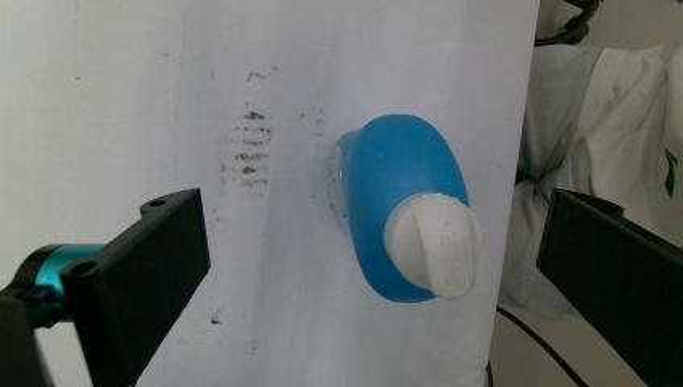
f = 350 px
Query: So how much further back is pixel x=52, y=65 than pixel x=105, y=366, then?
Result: About 211 mm further away.
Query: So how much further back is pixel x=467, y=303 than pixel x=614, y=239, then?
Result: About 254 mm further away.
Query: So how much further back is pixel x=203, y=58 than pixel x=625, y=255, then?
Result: About 213 mm further away.
